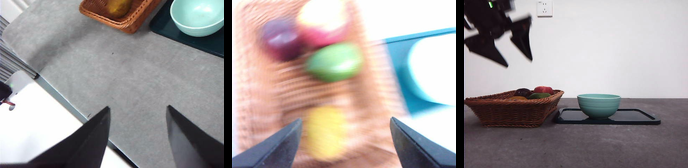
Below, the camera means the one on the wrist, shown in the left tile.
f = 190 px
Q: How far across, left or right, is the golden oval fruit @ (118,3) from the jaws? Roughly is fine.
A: I'd say 5 centimeters left.
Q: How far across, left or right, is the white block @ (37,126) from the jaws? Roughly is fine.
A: I'd say 22 centimeters left.
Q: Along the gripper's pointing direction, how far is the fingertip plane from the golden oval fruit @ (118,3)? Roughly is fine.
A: I'd say 40 centimeters.
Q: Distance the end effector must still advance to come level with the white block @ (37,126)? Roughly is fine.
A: About 25 centimeters, forward only.
